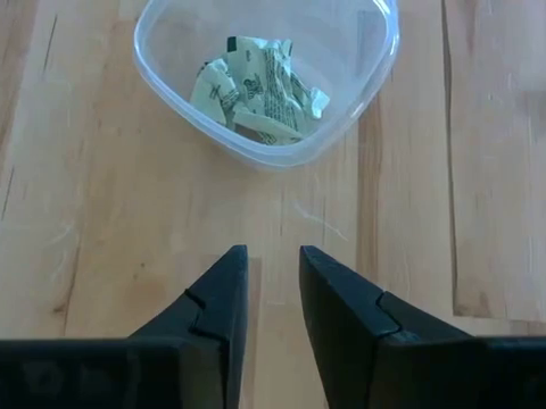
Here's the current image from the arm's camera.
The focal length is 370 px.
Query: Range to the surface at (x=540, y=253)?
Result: 17.7 centimetres from the camera.
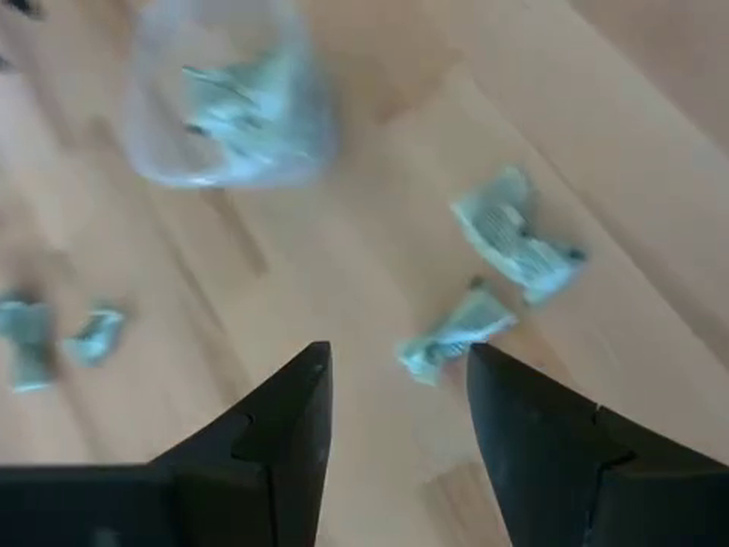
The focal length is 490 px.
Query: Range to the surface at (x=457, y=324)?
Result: 20.2 centimetres from the camera.
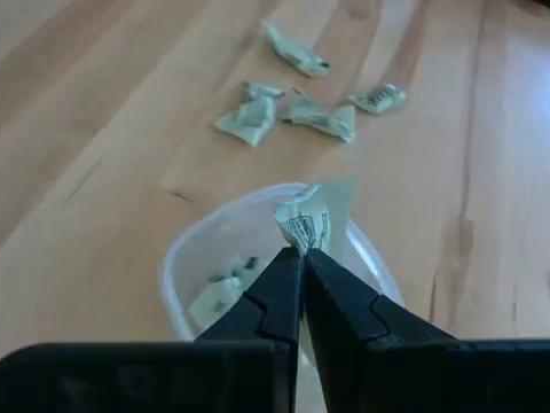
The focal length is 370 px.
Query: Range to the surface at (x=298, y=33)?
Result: 30.0 centimetres from the camera.
